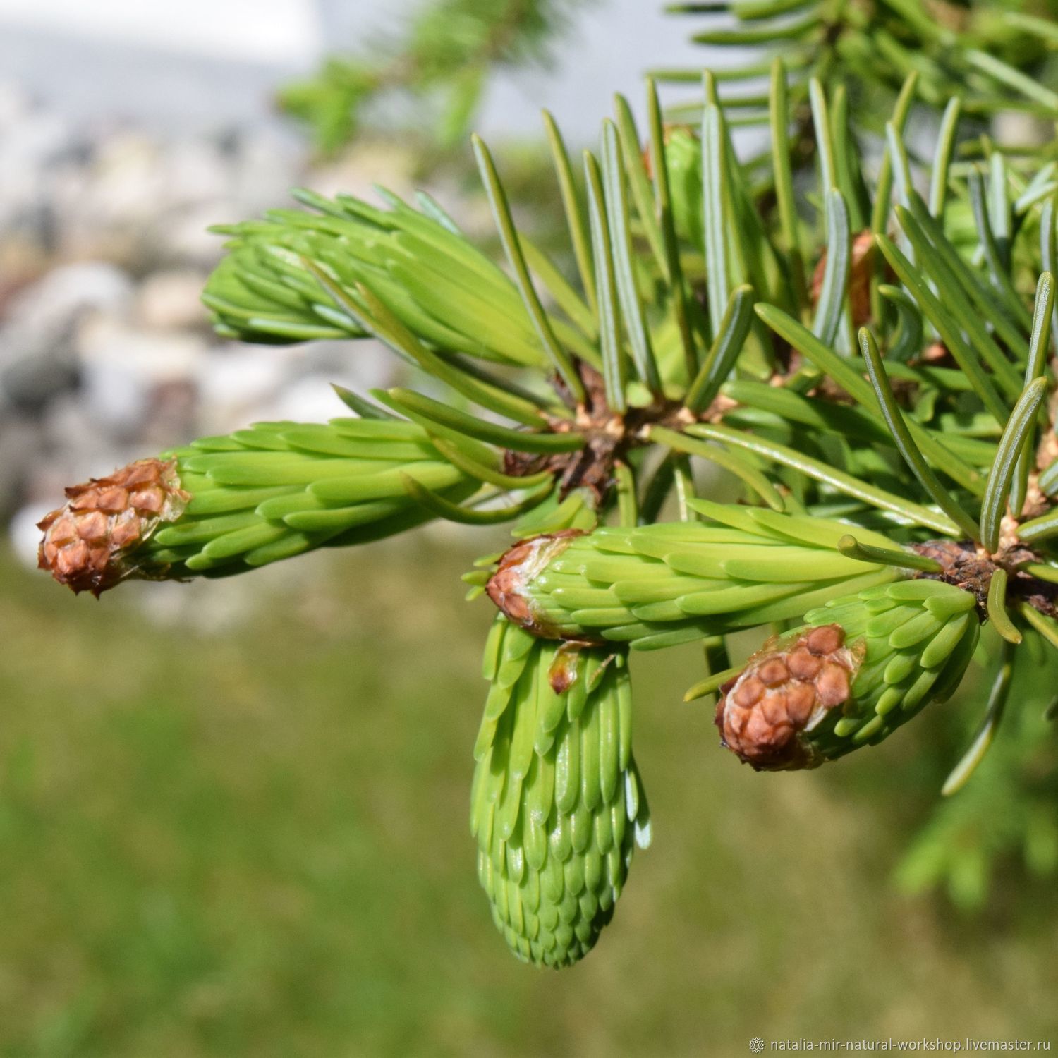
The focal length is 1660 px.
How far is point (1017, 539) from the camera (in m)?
0.110
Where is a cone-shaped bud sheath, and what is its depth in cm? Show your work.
Location: (247, 501)
Edge pixels: (40, 549), (446, 460)
Size in the image = √((446 − 40)² + (549 − 460)²) = 416 px
Actual size ≈ 2.8 cm
Depth = focal length × actual size ÷ size in the image = 1660 × 2.8 ÷ 416 = 11.2 cm
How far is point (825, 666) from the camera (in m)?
0.101
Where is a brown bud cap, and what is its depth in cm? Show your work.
Location: (108, 524)
Edge pixels: (51, 573), (175, 467)
Size in the image = √((175 − 51)² + (573 − 467)²) = 163 px
Actual size ≈ 1.1 cm
Depth = focal length × actual size ÷ size in the image = 1660 × 1.1 ÷ 163 = 11.2 cm
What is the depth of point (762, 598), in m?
0.107
